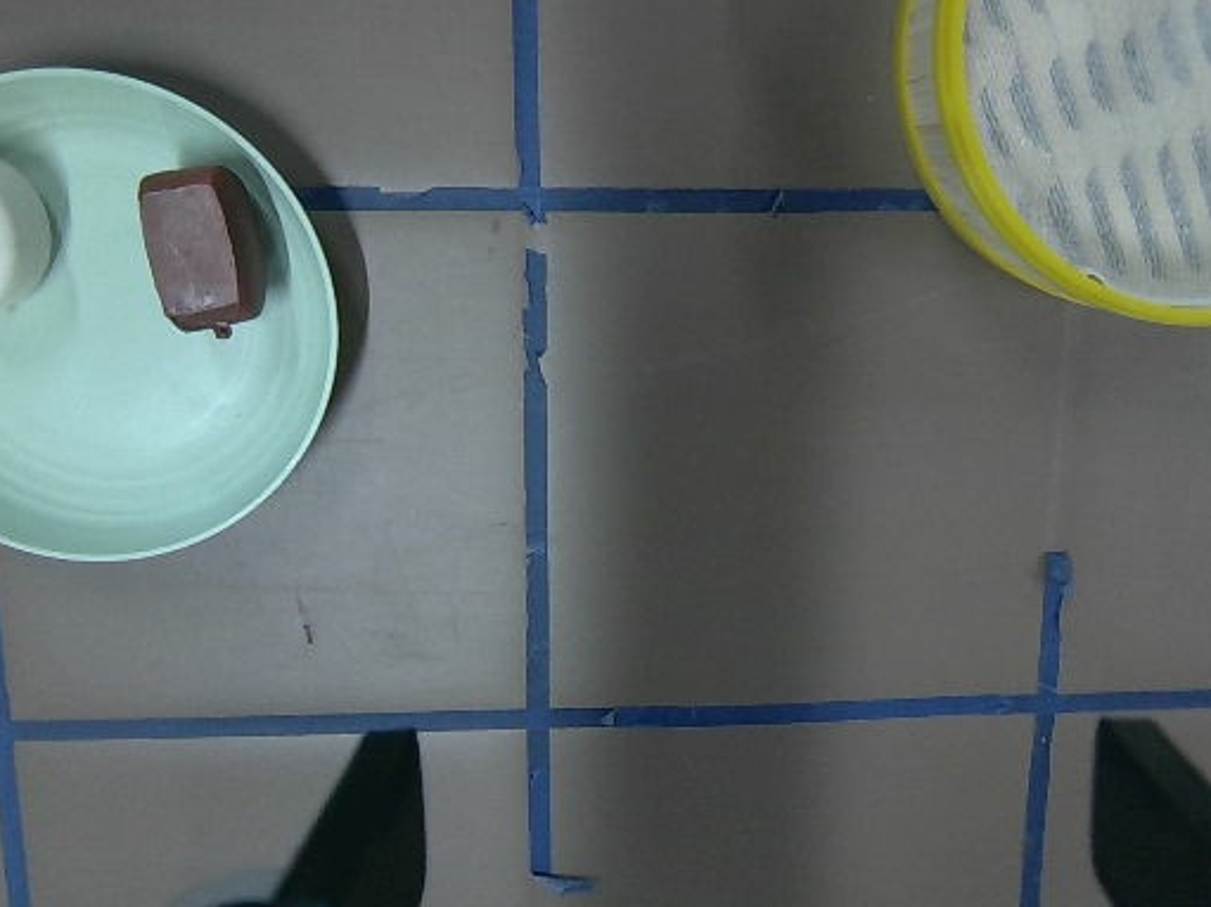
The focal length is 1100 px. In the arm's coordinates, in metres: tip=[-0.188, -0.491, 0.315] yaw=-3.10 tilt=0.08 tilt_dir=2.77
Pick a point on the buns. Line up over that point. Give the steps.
Buns: pixel (200, 247)
Going straight down, the gripper lands at: (640, 384)
Error right in the image ≈ -0.169 m
Error up in the image ≈ 0.066 m
Image right, in the arm's axes = (cos(yaw), sin(yaw)) = (cos(-3.10), sin(-3.10)) = (-0.999, -0.042)
Image up, in the arm's axes = (-sin(yaw), cos(yaw)) = (0.042, -0.999)
Move = error right * image right + error up * image up = -0.169 * (-0.999, -0.042) + 0.066 * (0.042, -0.999) = (0.172, -0.059) m
New position = tip + move = (-0.188, -0.491) + (0.172, -0.059) = (-0.016, -0.550) m
Distance to move = sqrt(0.172^2 + (-0.059)^2) = 0.182 m
Lined up before the move (within 0.02 m)? 0.182 >= 0.02, so no
